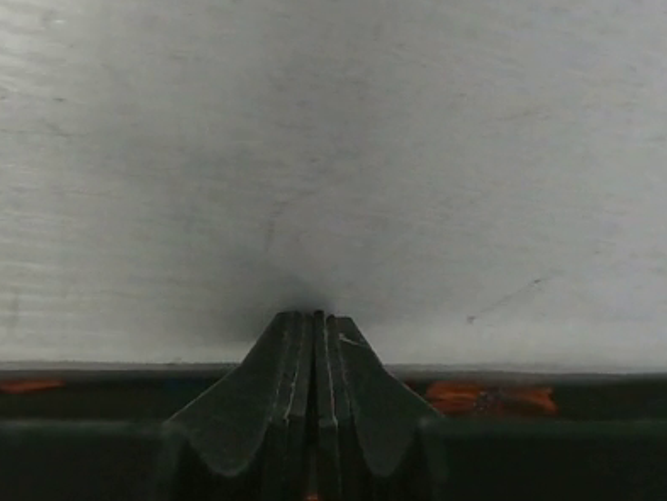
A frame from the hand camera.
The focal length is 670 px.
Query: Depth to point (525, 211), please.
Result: Approximately 148mm.
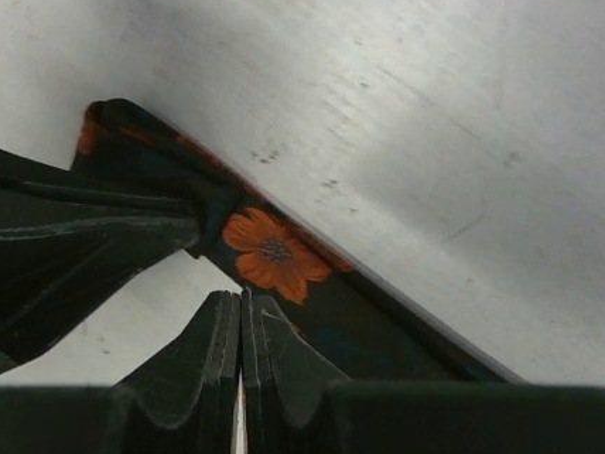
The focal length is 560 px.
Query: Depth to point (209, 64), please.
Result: Approximately 197mm.
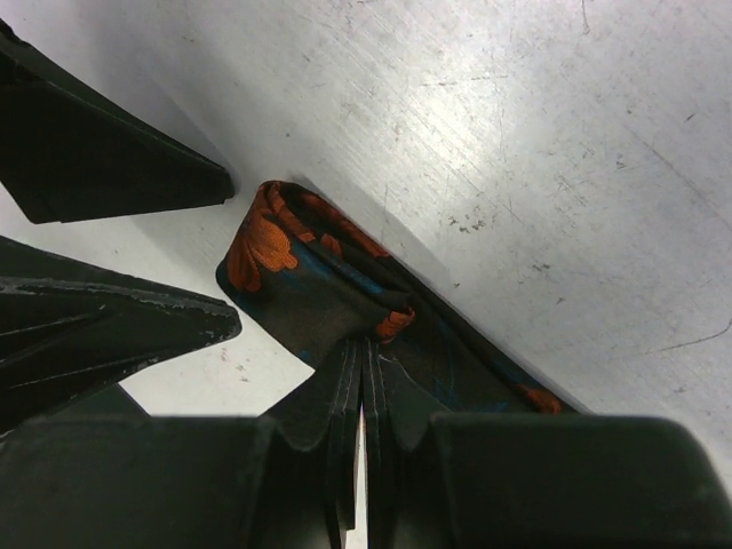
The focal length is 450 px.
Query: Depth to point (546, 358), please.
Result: Approximately 151mm.
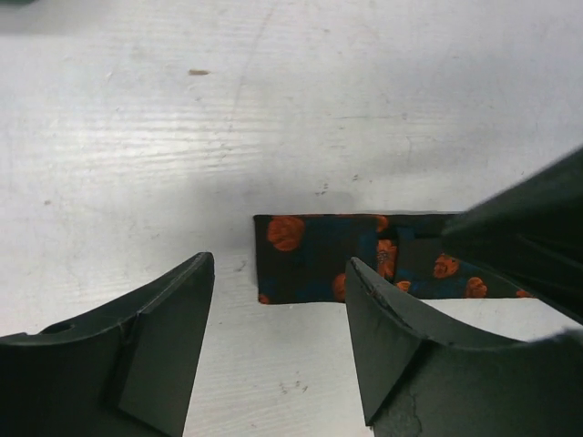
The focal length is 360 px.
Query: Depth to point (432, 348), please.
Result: Approximately 59mm.
